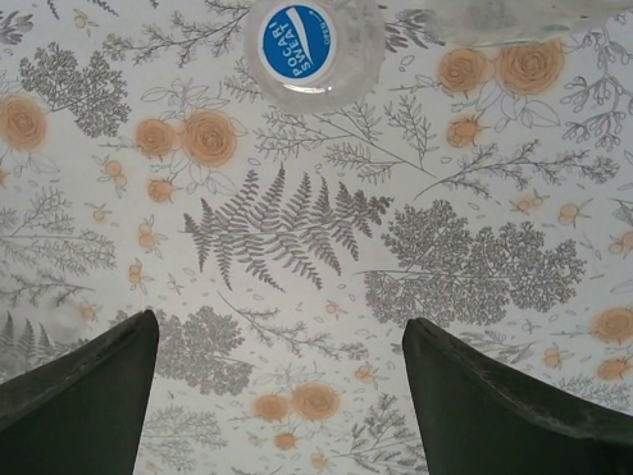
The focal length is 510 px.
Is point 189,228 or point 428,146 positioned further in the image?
point 189,228

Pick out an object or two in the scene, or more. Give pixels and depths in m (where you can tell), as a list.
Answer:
- upright clear bottle (364,51)
- blue-and-white cap (303,42): 0.181 m

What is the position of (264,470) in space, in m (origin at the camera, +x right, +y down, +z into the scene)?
(-0.050, 0.223, 0.469)

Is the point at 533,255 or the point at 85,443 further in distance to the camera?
the point at 533,255

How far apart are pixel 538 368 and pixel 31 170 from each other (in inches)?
16.84

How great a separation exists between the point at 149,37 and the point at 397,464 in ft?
1.32

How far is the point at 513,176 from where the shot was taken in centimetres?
35.1

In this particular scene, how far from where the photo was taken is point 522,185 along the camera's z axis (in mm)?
353

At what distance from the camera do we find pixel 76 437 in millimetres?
88

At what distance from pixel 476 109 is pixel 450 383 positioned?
0.27m

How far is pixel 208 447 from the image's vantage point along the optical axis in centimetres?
46.6

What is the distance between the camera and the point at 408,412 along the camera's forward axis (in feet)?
1.40

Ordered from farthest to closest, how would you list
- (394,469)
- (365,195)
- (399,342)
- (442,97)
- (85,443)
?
(394,469) > (399,342) > (365,195) > (442,97) > (85,443)

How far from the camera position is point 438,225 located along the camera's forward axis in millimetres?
368

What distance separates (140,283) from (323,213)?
0.17 meters

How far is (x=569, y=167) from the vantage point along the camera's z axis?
346 mm

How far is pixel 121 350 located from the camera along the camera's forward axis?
11.2 cm

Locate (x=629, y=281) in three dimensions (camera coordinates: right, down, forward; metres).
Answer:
(0.222, 0.031, 0.369)
